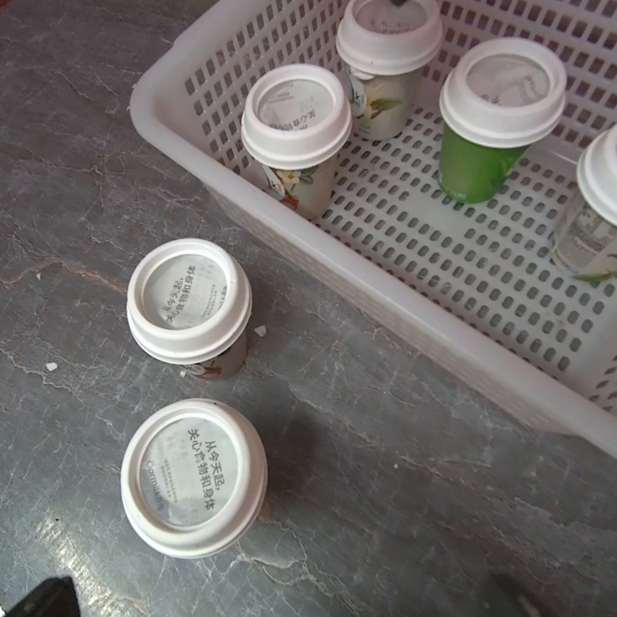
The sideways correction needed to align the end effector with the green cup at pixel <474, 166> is 5.3 inches to the right.
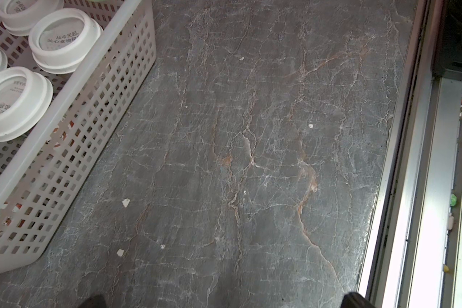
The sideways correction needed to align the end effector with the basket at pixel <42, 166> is 5.8 inches to the left.
